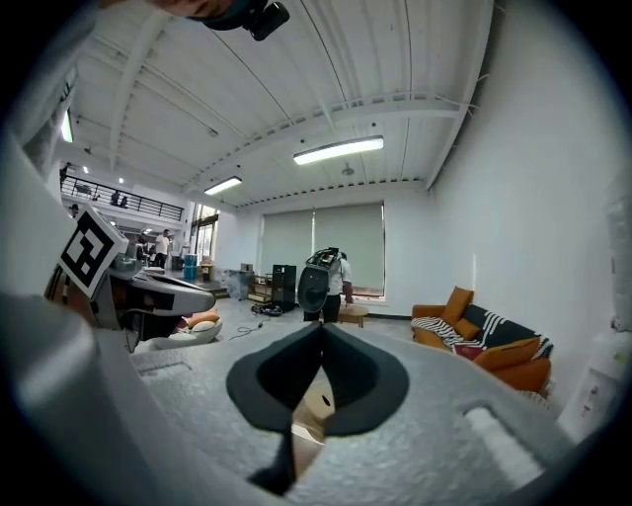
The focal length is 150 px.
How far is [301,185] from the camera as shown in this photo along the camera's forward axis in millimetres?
3434

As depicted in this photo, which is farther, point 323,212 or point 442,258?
point 323,212

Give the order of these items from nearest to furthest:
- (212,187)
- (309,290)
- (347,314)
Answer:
(309,290) → (347,314) → (212,187)

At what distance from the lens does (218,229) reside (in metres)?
5.253

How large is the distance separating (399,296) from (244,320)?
3112mm

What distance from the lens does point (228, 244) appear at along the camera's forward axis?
193.35 inches

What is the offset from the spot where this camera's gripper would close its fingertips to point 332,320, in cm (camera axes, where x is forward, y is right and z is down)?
(149.3, 15.7, 75.7)

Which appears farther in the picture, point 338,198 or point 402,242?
point 338,198

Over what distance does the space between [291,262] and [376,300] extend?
2.394m

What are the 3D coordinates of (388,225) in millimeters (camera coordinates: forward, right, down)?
(3132, 1546, -525)

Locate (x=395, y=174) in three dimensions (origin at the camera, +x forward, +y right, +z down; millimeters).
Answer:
(2721, 1585, -1556)

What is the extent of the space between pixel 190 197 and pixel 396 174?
5192 mm

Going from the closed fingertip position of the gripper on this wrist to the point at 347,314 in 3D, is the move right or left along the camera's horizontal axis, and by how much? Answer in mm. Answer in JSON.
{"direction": "right", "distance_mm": 387}

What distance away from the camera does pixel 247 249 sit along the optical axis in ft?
14.895

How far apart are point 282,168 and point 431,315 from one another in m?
3.592

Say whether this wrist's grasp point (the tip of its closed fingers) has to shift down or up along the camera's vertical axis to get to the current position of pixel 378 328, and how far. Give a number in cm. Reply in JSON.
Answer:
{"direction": "down", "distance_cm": 137.3}

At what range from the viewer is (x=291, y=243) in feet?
13.665

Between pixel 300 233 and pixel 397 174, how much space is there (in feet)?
9.131

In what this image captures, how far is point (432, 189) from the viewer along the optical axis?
272.4cm

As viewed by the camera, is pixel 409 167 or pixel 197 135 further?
pixel 409 167

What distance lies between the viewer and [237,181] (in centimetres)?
248.2

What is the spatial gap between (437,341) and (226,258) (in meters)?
5.868

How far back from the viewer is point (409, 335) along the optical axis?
2.032m

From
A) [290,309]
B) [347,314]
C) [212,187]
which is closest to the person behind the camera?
[347,314]

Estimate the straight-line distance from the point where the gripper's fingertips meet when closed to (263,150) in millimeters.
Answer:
2549

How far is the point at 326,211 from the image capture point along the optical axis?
3889 mm

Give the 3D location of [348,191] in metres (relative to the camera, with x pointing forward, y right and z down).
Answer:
(3.370, 0.687, -1.376)
